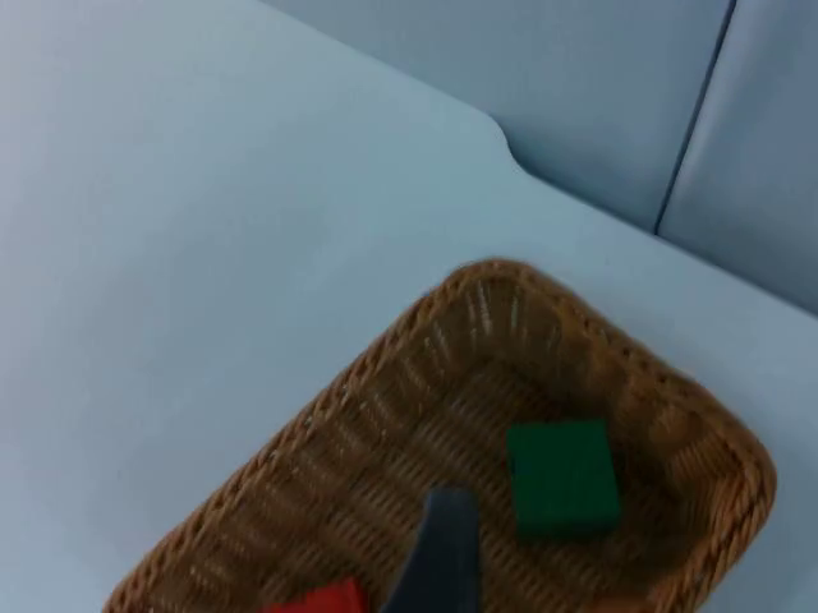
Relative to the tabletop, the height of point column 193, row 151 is 0 centimeters.
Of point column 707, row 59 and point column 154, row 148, point column 707, row 59 is higher.
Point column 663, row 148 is 4 centimeters above the tabletop.
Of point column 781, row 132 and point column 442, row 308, point column 781, row 132 is higher.
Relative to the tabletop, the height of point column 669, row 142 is 5 centimeters.
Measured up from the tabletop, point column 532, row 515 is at 6 centimeters.
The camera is 43 centimeters above the tabletop.
